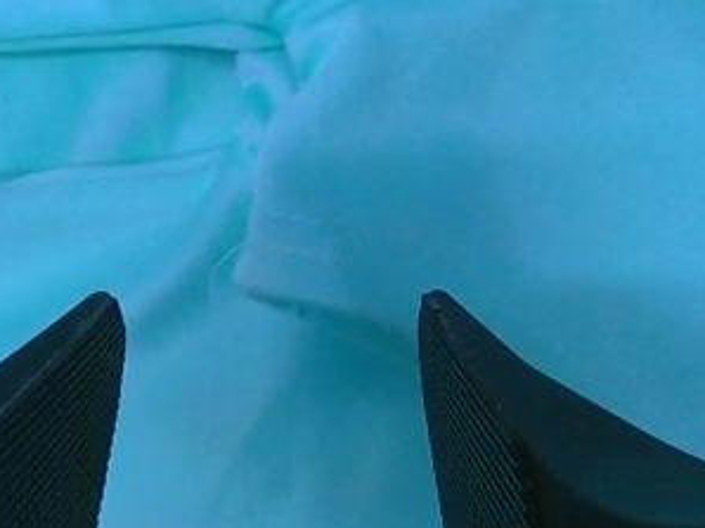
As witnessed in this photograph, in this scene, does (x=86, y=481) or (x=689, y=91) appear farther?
(x=689, y=91)

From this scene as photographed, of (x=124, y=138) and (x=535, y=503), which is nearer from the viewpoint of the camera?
(x=535, y=503)

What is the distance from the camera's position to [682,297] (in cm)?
18.7

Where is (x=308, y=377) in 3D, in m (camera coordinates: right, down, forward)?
(-0.009, 0.024, 0.200)

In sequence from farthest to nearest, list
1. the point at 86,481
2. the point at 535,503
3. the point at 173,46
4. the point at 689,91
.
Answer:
the point at 173,46 → the point at 689,91 → the point at 86,481 → the point at 535,503

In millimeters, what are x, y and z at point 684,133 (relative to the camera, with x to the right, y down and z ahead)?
(65, -26, 183)

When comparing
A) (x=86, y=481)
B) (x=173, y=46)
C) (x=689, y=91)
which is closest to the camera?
(x=86, y=481)

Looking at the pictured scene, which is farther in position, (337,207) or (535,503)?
(337,207)

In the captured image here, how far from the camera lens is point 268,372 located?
0.20 m

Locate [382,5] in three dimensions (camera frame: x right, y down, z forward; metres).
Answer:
(0.006, -0.054, 0.191)

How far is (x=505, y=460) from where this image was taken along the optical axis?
0.09 meters

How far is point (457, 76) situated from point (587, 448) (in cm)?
11.6

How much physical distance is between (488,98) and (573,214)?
0.095ft

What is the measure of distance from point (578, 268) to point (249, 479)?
0.08 metres

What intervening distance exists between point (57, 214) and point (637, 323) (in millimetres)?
131

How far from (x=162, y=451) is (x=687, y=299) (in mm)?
114

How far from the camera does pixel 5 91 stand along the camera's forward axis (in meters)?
0.22

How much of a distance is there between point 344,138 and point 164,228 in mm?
48

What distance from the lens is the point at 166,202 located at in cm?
20.7

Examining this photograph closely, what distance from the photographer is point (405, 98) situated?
189 millimetres

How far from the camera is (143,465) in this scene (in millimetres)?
207

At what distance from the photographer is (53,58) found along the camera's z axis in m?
0.22

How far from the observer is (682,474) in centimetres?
8.0
